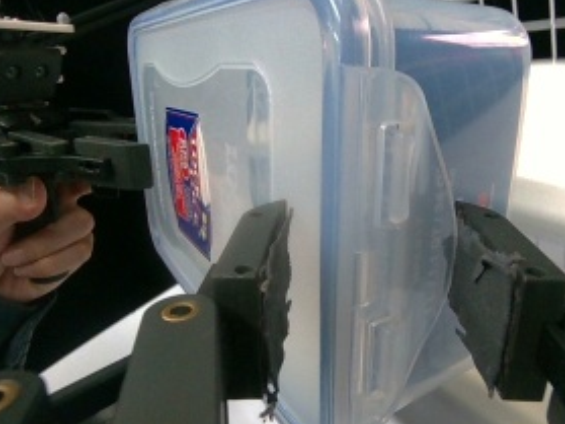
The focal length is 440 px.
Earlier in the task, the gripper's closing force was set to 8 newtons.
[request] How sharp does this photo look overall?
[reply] It looks somewhat soft and low in resolution, without much fine detail.
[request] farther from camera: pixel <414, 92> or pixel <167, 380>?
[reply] Pixel <414, 92>.
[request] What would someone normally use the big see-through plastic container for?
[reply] Storing things, such as food
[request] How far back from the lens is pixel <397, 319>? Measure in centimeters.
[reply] Approximately 10.0 cm.
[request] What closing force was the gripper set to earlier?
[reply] 8 newtons
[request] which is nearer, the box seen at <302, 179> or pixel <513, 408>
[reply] The box seen at <302, 179>.
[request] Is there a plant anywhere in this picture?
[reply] No
